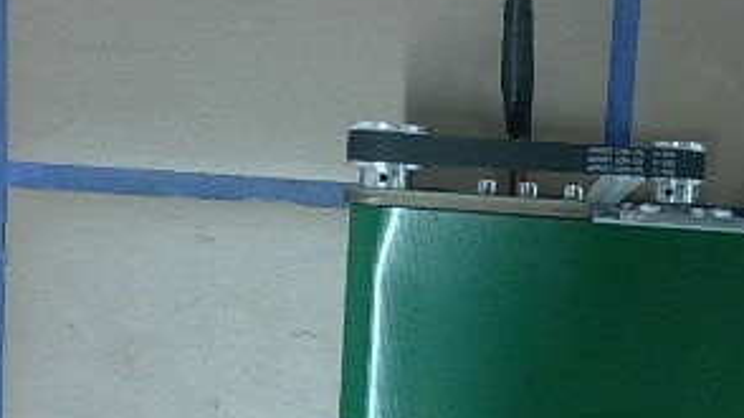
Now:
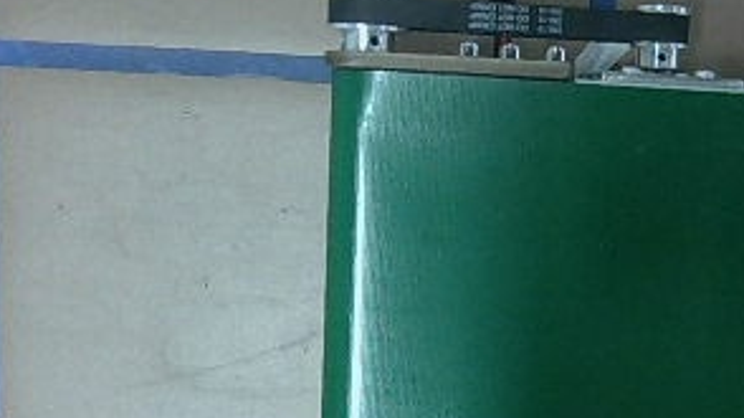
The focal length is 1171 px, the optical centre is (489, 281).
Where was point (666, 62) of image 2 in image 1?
[682, 196]
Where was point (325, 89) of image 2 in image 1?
[341, 217]
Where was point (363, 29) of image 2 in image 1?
[381, 167]
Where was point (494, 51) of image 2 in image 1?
[511, 188]
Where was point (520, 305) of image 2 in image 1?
out of view
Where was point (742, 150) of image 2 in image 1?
out of view
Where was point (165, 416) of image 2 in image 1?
out of view
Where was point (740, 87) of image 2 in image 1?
out of view
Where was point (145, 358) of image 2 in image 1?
out of view
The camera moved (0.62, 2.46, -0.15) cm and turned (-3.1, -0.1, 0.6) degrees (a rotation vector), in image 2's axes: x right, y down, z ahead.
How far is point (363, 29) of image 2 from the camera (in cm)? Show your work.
Same point in image 1: (381, 167)
Lens distortion: small
With the camera's turn undone = (381, 167) rotated by (3.1, 0.1, -0.6) degrees = (381, 104)
Shift in y = 104 - 29 = 75 px
Pixels from centre = 104 - 281 = -177 px
Depth = (focal length * move down - pixels from centre * move ahead) / shift = (1171 * 2.46 - (-177) * (-0.15)) / 75 = (2880.66 - 26.55) / 75 = 2854.11 / 75 = 38.1 cm
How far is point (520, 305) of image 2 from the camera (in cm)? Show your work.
Same point in image 1: out of view, so can't triangulate
Estimated depth: about 39.2 cm
